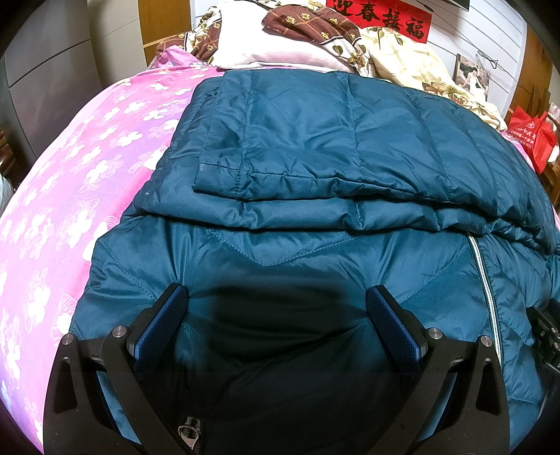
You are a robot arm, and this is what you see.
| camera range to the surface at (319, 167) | 10.5 cm |
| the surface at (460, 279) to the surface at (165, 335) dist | 16.6 cm |
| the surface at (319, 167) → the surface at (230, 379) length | 11.0 cm |
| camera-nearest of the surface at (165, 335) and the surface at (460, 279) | The surface at (165, 335) |
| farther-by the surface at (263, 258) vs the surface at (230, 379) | 3.6 cm |
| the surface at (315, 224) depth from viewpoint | 11.4 cm |
